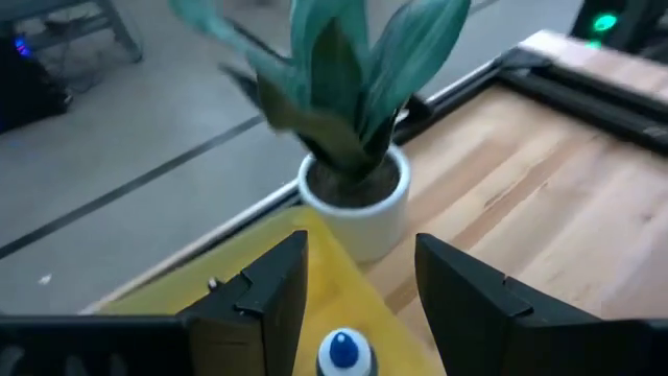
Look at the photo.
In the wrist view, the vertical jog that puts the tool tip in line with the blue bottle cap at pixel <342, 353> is 8cm down.
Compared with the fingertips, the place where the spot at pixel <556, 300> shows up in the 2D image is lower.
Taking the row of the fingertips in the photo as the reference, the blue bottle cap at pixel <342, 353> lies below it.
